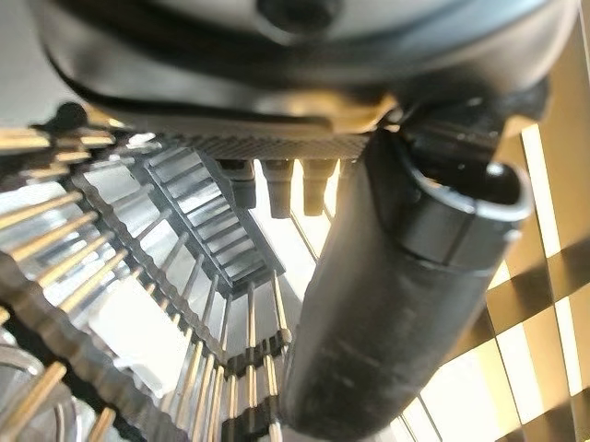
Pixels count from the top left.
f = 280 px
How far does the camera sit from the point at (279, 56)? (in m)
0.045
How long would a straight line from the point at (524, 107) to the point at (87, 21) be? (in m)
0.075
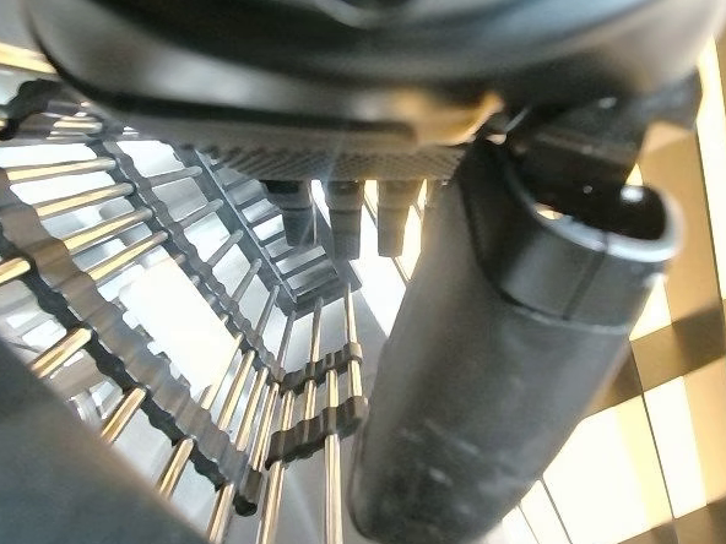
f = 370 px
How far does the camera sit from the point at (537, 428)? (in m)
0.059
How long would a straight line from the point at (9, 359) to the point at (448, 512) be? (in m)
0.095
